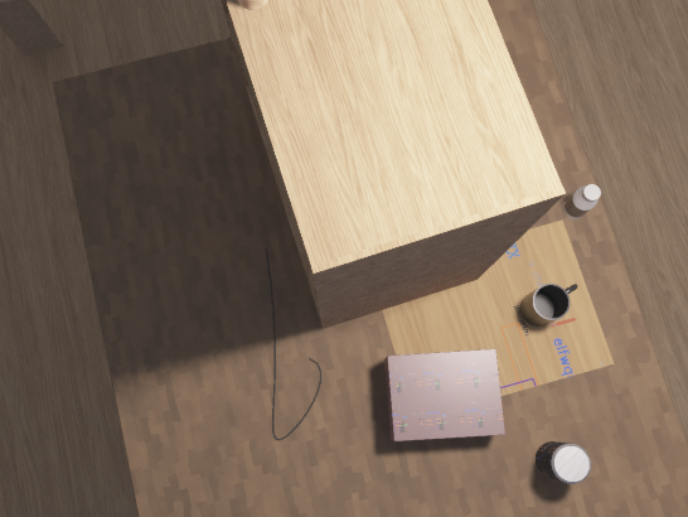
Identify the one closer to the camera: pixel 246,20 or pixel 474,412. Pixel 246,20.
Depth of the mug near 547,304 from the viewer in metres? 1.55 meters.
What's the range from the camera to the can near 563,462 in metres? 1.38 meters.
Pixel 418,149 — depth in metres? 0.97 meters.
